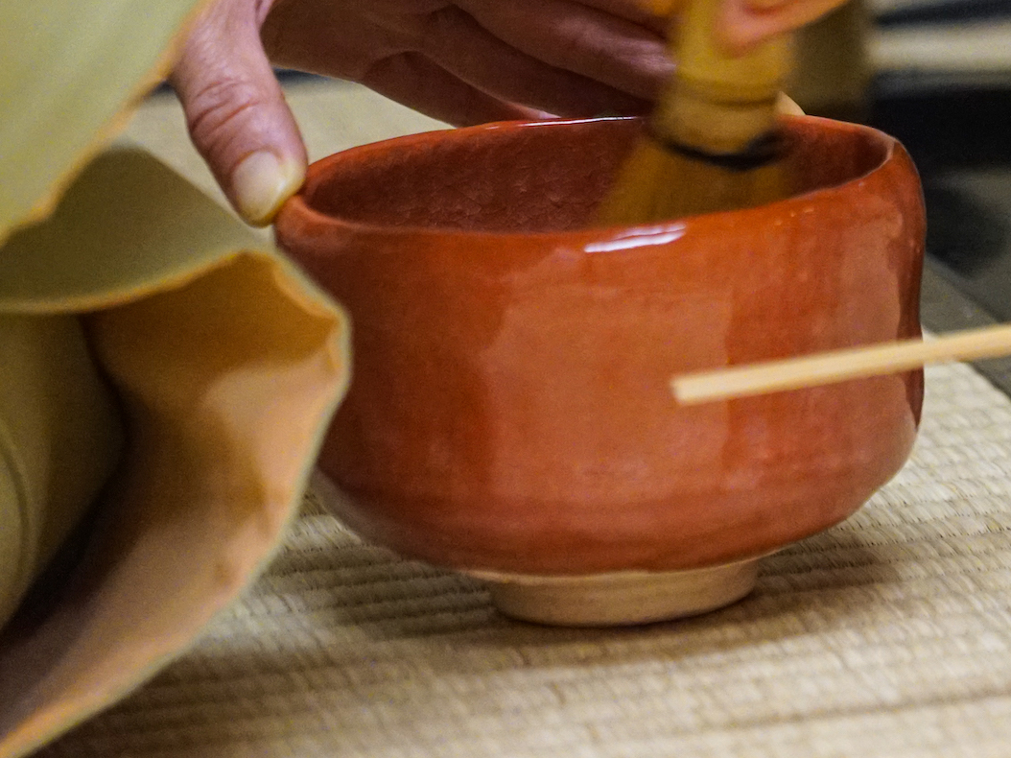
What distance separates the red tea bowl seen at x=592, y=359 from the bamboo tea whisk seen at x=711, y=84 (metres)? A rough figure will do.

About 0.08 m.

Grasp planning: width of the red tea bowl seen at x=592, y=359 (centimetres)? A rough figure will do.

About 11 cm across.

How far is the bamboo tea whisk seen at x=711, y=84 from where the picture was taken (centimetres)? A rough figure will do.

That's 64 cm.

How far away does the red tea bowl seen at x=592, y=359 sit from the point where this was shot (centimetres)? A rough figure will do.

The red tea bowl seen at x=592, y=359 sits about 59 cm away.

